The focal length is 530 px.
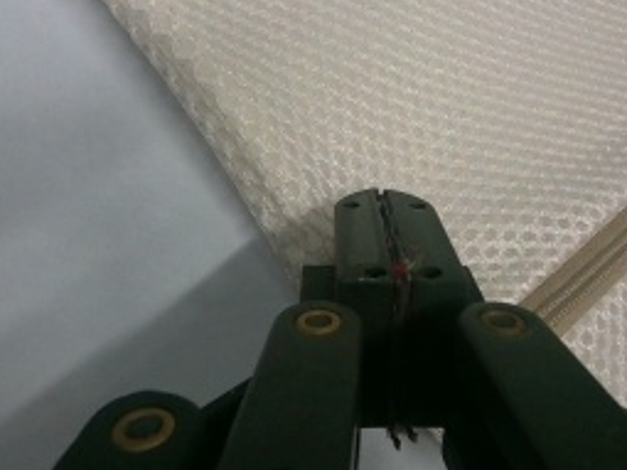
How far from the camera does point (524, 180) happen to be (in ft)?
0.429

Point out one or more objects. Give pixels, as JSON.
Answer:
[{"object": "mesh", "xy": [497, 62]}]

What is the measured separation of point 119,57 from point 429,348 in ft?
0.270

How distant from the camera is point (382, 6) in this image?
0.128 m

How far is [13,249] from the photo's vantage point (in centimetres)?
9.4

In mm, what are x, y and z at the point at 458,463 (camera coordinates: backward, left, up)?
(-74, -20, -32)

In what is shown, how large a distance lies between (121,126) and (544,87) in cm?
10.8

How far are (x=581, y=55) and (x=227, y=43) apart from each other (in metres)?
0.102

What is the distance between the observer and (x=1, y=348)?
9.0 cm

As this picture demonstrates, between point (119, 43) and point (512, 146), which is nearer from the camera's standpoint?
point (119, 43)

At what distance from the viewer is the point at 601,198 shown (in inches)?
5.24

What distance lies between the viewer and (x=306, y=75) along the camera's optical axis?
4.66 inches

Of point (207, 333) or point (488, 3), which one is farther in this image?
point (488, 3)

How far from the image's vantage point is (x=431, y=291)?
7.5cm

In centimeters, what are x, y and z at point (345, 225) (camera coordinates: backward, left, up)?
(-9.0, -0.5, 0.2)

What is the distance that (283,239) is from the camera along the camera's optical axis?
104 mm

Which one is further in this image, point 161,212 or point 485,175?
point 485,175

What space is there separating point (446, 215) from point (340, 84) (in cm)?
3.8
